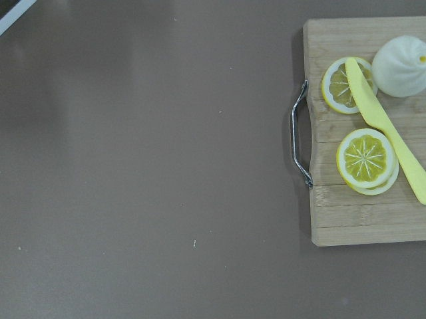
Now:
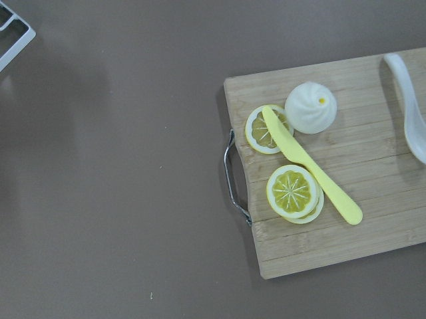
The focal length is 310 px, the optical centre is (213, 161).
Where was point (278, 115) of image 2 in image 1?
[363, 70]
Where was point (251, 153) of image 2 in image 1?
[325, 110]
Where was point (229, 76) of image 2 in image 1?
[313, 17]
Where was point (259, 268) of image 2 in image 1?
[312, 233]
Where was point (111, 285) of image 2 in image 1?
[156, 227]
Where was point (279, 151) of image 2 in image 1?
[358, 111]
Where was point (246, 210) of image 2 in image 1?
[308, 171]
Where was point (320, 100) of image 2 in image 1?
[421, 58]
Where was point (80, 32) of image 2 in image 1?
out of view
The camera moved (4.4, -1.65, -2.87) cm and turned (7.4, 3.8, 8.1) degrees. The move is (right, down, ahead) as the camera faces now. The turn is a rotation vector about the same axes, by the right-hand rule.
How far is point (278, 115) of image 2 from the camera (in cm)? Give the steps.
In image 1: (363, 70)
Lens distortion: small
With the camera's turn undone = (363, 70) rotated by (-7.4, -3.8, -8.1) degrees = (324, 96)
Disparity in x = 324 − 278 = 46 px
Pixels from centre = 324 − 213 = 111 px
Depth = (focal length × move right − pixels from centre × move ahead) / disparity = (310 × 4.4 − 111 × (-2.87)) / 46 = (1364 − (-318.57)) / 46 = 1682.57 / 46 = 36.6 cm
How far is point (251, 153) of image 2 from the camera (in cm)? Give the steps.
In image 1: (325, 110)
Lens distortion: small
With the camera's turn undone = (325, 110) rotated by (-7.4, -3.8, -8.1) degrees = (296, 138)
Disparity in x = 296 − 251 = 45 px
Pixels from centre = 296 − 213 = 83 px
Depth = (focal length × move right − pixels from centre × move ahead) / disparity = (310 × 4.4 − 83 × (-2.87)) / 45 = (1364 − (-238.21)) / 45 = 1602.21 / 45 = 35.6 cm
